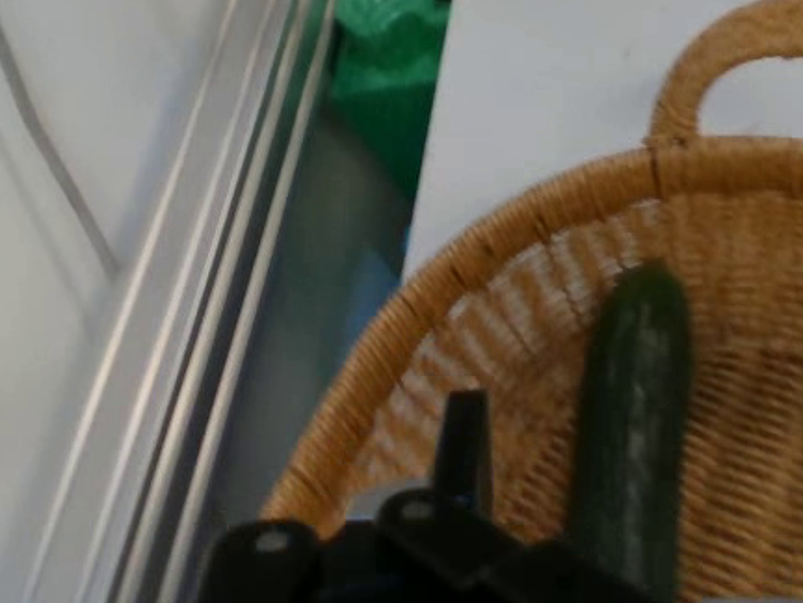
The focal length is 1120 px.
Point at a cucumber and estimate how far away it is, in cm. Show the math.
Pixel: (634, 432)
Edges: (577, 427), (684, 435)
Size in pixels = sqrt((684 - 577)**2 + (435 - 427)**2) = 107 px
True size ~ 3.7 cm
Depth = focal length * true size / size in pixels = 1120 * 3.7 / 107 = 38.7 cm
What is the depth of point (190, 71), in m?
0.709
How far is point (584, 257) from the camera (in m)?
0.423
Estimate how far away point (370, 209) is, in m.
0.802
